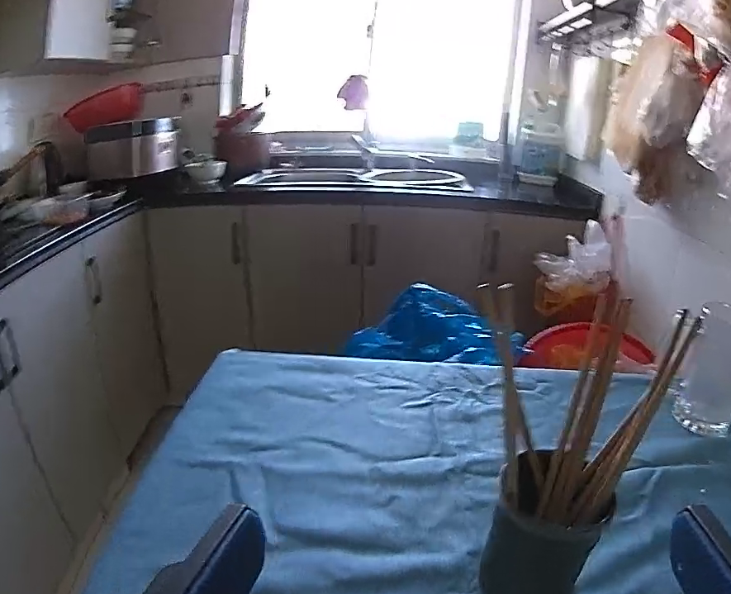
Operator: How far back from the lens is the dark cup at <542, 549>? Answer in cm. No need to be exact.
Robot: 28 cm
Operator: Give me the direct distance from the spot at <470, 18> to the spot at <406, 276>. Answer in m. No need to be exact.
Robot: 1.15 m
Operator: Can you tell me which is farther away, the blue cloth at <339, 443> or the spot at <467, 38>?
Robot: The spot at <467, 38>
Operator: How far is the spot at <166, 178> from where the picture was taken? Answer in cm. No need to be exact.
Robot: 168 cm
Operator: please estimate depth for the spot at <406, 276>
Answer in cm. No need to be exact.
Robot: 156 cm
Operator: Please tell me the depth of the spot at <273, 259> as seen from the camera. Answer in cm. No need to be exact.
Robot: 157 cm
